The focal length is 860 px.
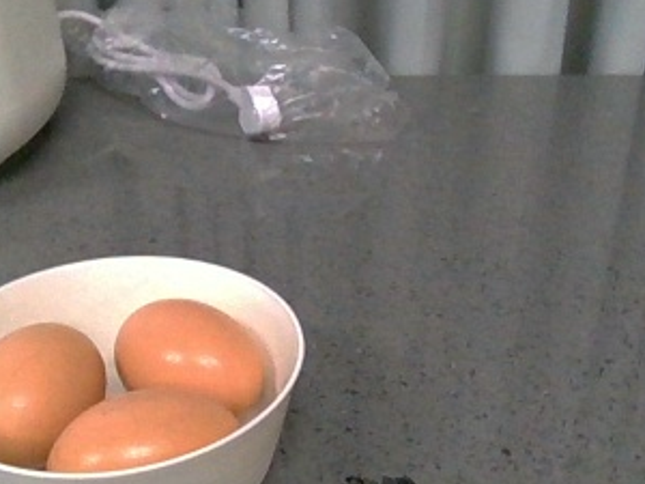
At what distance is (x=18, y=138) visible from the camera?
1.600 feet

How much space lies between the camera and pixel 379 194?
48.9 centimetres

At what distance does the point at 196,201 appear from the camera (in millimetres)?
478

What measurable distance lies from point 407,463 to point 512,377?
0.07 meters

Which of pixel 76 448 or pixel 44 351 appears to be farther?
pixel 44 351

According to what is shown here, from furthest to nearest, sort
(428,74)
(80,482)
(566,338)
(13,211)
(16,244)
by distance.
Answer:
(428,74) > (13,211) > (16,244) > (566,338) > (80,482)

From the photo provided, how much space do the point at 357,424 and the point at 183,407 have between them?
8.2 cm

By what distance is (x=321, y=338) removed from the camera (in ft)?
1.16

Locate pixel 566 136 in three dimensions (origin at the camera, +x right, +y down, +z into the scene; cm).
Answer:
(15.9, -6.8, 57.4)

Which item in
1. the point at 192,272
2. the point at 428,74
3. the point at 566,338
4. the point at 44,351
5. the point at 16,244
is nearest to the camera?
the point at 44,351

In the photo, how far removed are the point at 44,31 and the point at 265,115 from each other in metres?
0.14

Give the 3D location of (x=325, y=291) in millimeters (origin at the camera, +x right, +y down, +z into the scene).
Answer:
(1, 23, 389)

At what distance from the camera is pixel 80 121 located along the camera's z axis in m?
0.59

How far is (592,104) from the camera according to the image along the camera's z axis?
637 mm

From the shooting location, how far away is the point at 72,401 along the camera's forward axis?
259mm

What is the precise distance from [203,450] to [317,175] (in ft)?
1.02

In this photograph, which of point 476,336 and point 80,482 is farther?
point 476,336

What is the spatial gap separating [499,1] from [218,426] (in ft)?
1.82

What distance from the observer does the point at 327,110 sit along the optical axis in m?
0.56

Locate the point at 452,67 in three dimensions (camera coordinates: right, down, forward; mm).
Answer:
(106, -142, 722)

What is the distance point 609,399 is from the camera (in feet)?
1.04

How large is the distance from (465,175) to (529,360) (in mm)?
195

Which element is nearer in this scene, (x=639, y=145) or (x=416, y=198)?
(x=416, y=198)
